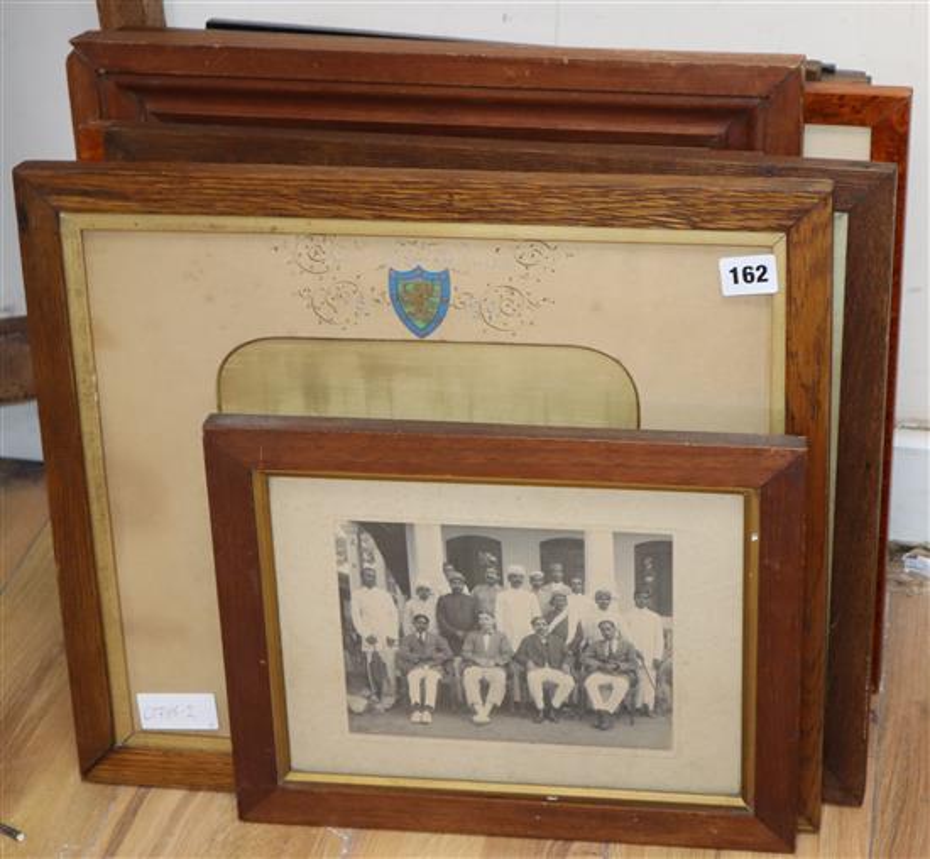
The length of the black and white photograph near (508, 633) is what (metres)? A rough figure will do. -> I'd say 0.2 m.
How long is the frame leaning against wall near (519, 467) physically (metres)? A rough figure will do. -> I make the frame leaning against wall near (519, 467) about 0.4 m.
Need depth of the black and white photograph near (508, 633) from the camera. Measure in metres. A rough figure will do. -> Depth: 1.8 m.
